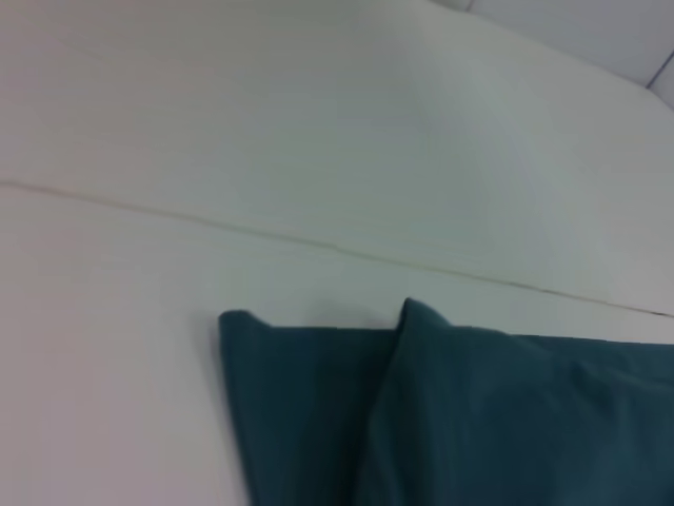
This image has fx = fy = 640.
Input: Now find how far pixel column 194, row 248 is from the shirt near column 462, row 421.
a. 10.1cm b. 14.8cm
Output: b.
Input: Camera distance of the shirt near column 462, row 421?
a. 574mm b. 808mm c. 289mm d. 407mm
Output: c.
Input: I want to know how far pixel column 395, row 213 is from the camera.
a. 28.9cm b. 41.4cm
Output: b.
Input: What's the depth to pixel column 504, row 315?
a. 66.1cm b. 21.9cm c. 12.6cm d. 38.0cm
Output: d.
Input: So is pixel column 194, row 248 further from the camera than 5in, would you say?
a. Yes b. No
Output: a.
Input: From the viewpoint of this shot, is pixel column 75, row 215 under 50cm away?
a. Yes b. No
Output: a.
